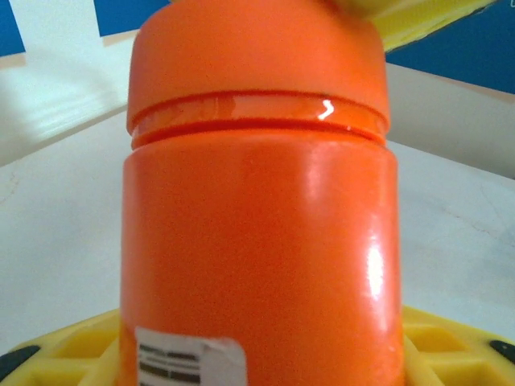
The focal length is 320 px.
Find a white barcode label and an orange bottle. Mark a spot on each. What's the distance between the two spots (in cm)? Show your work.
White barcode label: at (172, 359), depth: about 5.0 cm
Orange bottle: at (260, 259), depth: about 4.8 cm
Difference in the image plane: about 2.2 cm
Depth difference = 5.0 - 4.8 = 0.2 cm
Total distance = sqrt(difference in the image plane^2 + depth difference^2) = sqrt(2.2^2 + 0.2^2) = 2.2 cm
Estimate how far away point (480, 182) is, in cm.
54.7
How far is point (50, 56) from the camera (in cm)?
45.9
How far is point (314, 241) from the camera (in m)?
0.049
